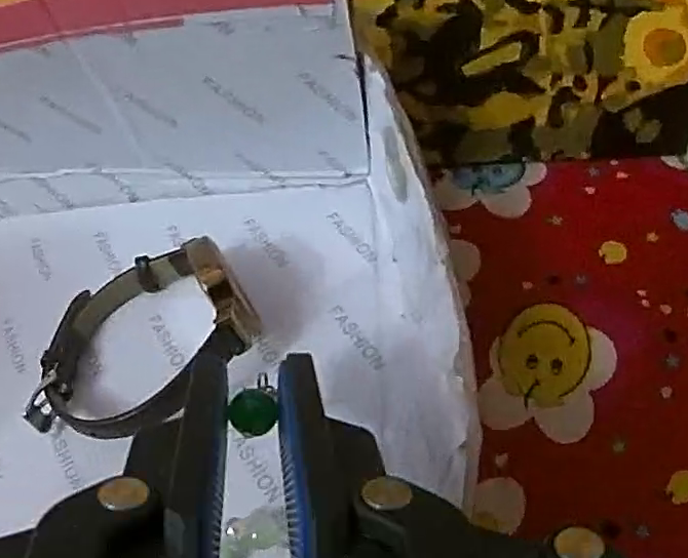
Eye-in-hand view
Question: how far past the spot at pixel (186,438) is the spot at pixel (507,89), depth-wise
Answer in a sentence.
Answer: Seen from the camera, the spot at pixel (507,89) lies further off than the spot at pixel (186,438) by about 101 millimetres.

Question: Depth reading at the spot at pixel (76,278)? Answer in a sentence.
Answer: The range from the camera to the spot at pixel (76,278) is 195 millimetres.

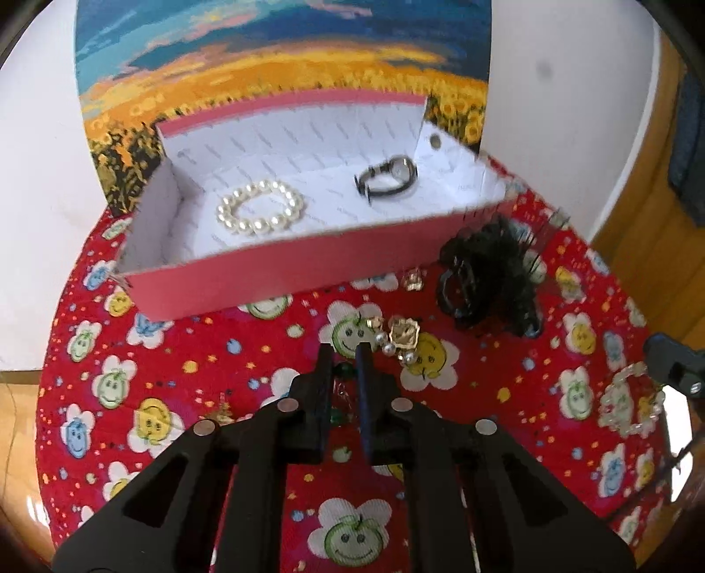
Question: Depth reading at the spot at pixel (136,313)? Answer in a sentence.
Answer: The range from the camera to the spot at pixel (136,313) is 157 millimetres.

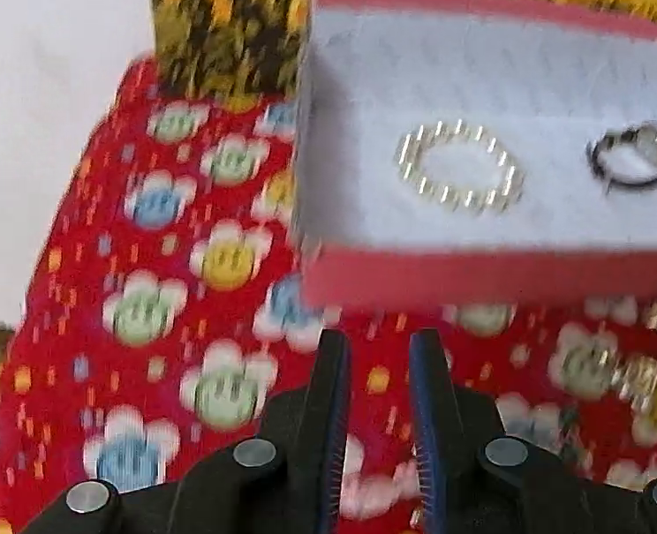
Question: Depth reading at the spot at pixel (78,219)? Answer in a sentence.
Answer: The range from the camera to the spot at pixel (78,219) is 291 millimetres.

